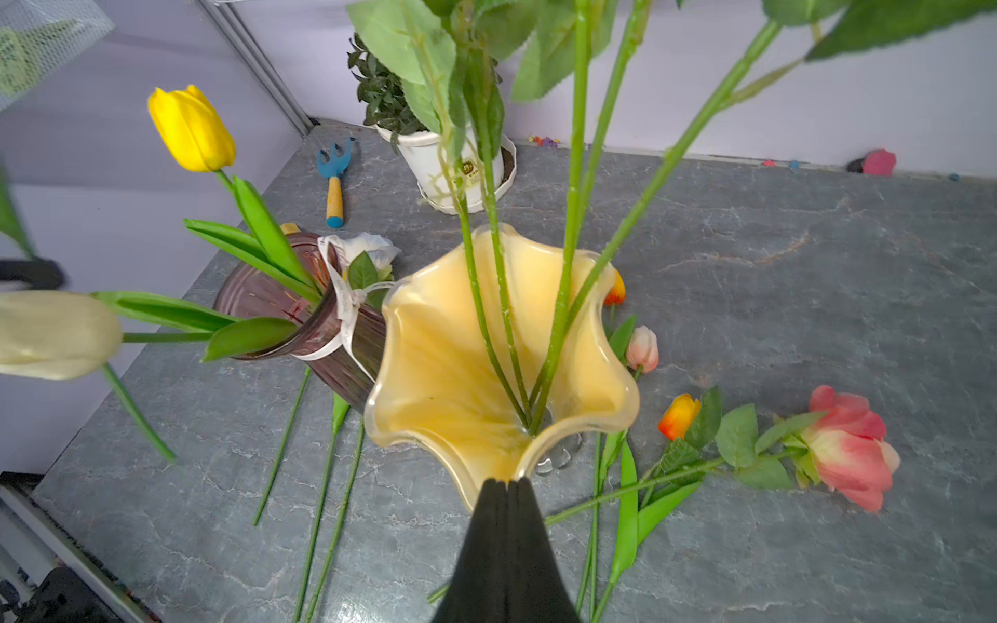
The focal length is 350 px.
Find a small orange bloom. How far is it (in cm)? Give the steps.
Pixel: (683, 409)
Edge pixels: (666, 437), (691, 397)
Size in the image = sqrt((691 - 666)**2 + (437 - 397)**2) = 47 px
True size ~ 4.2 cm
Distance = focal length * true size / size in the image = 350 * 4.2 / 47 = 31.3 cm
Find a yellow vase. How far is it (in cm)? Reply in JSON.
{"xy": [438, 403], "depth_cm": 21.7}
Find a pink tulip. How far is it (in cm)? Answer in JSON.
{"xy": [857, 461], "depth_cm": 27.3}
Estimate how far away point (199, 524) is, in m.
0.407
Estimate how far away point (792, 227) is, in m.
0.425
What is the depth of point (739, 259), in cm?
41.9
